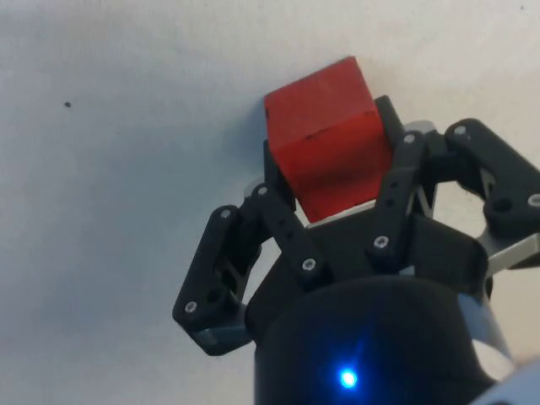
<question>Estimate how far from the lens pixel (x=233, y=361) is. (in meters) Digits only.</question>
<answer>0.397</answer>
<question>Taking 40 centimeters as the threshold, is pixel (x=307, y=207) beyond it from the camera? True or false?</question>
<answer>False.</answer>
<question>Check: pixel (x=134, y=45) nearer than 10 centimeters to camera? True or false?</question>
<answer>False.</answer>
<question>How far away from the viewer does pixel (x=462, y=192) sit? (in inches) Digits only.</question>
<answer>12.4</answer>
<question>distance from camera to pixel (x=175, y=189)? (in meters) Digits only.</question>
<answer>0.290</answer>
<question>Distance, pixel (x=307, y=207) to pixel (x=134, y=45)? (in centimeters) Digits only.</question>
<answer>10.8</answer>
